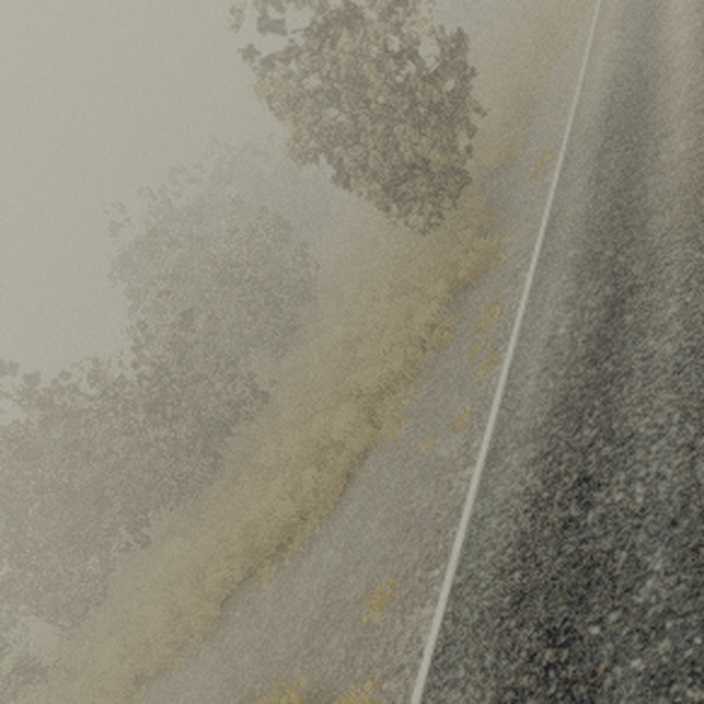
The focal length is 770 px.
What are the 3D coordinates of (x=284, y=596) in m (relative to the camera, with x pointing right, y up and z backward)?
(-1.06, -3.92, -11.99)

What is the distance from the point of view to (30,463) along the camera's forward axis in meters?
20.2

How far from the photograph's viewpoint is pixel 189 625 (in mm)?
14058

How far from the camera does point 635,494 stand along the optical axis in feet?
18.6

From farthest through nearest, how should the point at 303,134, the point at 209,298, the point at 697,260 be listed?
the point at 209,298 > the point at 303,134 > the point at 697,260

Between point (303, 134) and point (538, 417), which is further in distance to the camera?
point (303, 134)

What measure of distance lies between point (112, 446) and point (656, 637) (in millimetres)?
17721

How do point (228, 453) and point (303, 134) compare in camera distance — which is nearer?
point (303, 134)

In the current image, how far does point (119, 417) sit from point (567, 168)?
1383 centimetres

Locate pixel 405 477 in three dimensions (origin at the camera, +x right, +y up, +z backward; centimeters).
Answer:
(76, -179, -1063)

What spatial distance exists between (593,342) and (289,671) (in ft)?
18.1

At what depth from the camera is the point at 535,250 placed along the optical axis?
478 inches

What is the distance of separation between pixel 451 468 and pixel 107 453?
13.8m

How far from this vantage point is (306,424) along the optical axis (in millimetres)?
17576

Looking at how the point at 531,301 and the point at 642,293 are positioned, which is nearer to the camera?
the point at 642,293

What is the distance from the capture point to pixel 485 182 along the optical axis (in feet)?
64.1

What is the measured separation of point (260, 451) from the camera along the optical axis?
18.3 metres

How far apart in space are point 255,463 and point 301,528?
492 cm

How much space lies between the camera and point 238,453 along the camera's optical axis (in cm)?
2133

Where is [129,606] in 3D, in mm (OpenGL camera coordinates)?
(-5614, -6534, -19513)

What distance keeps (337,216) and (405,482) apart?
34.1 meters

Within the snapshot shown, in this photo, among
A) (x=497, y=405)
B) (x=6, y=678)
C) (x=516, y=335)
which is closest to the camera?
(x=497, y=405)

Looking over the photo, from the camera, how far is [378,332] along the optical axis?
17.3 meters
